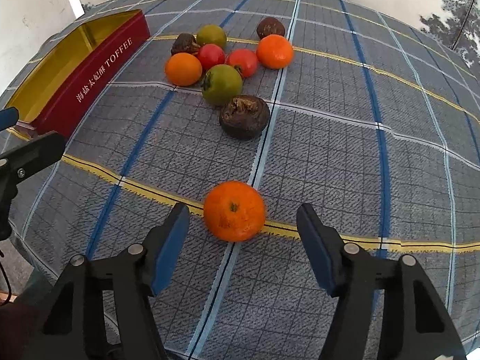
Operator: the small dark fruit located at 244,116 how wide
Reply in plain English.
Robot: I'd say 38 millimeters.
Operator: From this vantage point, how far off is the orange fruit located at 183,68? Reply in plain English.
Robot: I'd say 186 millimeters.
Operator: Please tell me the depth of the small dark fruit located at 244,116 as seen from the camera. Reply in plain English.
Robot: 154 millimeters from the camera.
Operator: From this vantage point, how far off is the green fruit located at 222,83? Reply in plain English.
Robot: The depth is 166 millimeters.
